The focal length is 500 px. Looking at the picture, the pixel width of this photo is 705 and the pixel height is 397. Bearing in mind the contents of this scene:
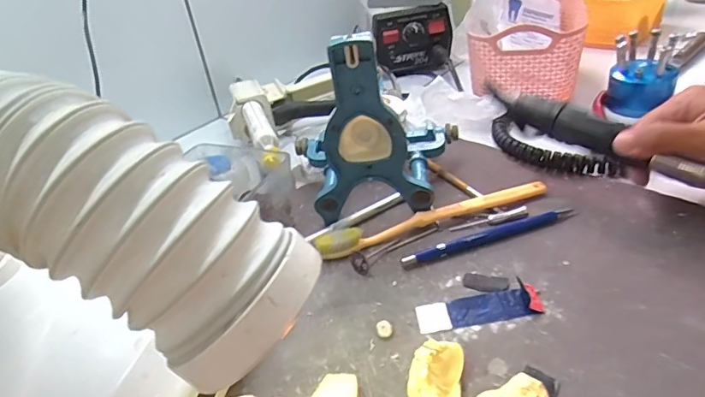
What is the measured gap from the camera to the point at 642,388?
0.824ft

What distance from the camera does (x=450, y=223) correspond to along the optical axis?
1.266 feet

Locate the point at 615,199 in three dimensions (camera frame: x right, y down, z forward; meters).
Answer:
(0.206, 0.001, 0.389)

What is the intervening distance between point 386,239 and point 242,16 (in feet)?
2.06

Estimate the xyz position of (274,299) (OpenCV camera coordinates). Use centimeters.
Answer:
(-2.4, 3.1, 15.4)

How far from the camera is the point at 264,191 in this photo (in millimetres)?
393

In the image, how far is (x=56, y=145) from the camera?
144mm

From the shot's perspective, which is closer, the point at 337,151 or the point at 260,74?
the point at 337,151

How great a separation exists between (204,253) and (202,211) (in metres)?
0.01

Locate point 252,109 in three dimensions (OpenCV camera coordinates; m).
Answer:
(-0.102, -0.090, 0.509)

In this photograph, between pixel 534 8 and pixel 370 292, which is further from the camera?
pixel 534 8

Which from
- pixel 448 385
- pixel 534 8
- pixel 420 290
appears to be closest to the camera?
pixel 448 385

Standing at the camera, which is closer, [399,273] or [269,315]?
[269,315]

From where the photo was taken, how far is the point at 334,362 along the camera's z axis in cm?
28.9

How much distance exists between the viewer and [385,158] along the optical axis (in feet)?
1.19

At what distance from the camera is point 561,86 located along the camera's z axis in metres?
0.51

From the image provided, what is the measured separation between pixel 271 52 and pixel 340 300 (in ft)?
2.23

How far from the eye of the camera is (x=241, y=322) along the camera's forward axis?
150 millimetres

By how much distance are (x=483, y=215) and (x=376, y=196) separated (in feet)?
0.31

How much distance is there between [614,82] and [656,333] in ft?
0.99

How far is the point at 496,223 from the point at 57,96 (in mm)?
298

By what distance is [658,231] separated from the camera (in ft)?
1.15

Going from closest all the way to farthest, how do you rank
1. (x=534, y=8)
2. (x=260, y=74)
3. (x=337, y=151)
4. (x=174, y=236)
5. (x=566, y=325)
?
(x=174, y=236)
(x=566, y=325)
(x=337, y=151)
(x=534, y=8)
(x=260, y=74)
